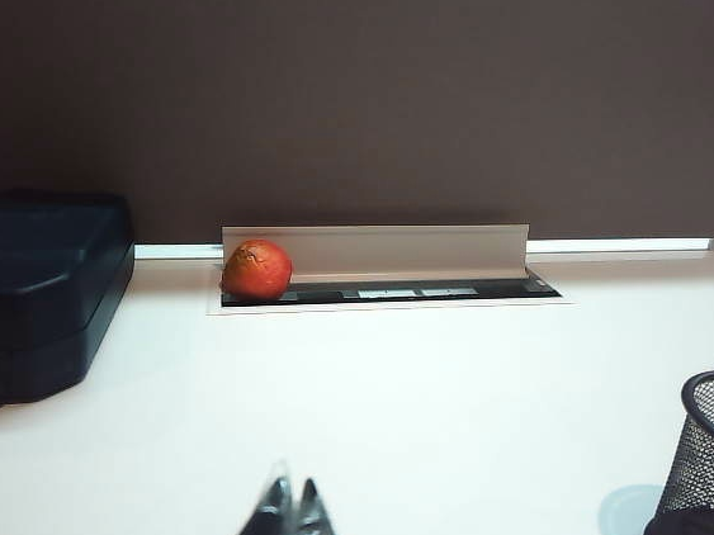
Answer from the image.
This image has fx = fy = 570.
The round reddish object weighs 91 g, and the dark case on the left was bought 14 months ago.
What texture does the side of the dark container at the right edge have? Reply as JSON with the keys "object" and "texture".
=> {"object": "dark container", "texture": "mesh"}
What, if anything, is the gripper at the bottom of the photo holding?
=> The gripper is not holding anything.
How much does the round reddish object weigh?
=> The round reddish object weighs 91 g.
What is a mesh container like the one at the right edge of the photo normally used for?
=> Holding small items
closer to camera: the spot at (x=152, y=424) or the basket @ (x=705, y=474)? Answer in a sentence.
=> Comparing how far the spot at (x=152, y=424) and the basket @ (x=705, y=474) are from the camera, the nearer is the basket @ (x=705, y=474).
